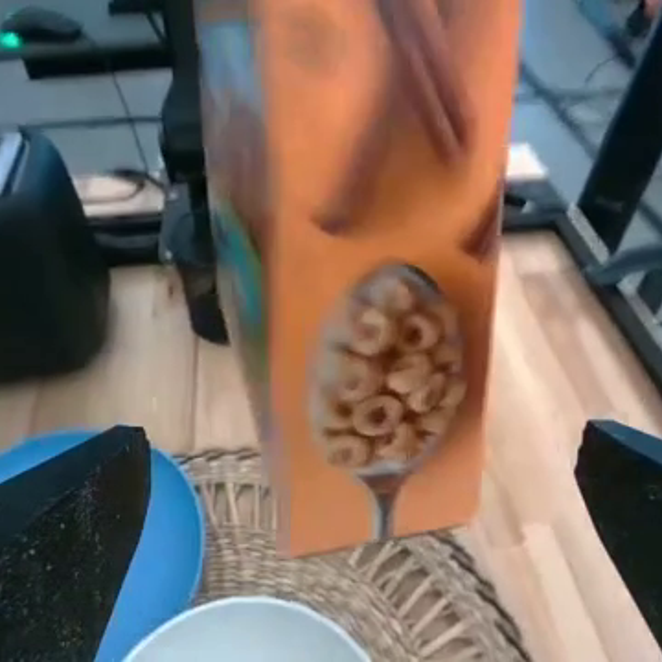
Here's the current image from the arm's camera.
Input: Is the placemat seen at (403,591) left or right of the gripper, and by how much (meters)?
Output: 0.047 right
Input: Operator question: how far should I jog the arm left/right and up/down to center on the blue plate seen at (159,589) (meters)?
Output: 0.108 left; 0.222 down
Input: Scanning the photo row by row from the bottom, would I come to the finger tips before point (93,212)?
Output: yes
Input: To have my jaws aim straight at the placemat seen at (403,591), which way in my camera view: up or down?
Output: down
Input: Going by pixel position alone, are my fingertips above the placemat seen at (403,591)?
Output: yes
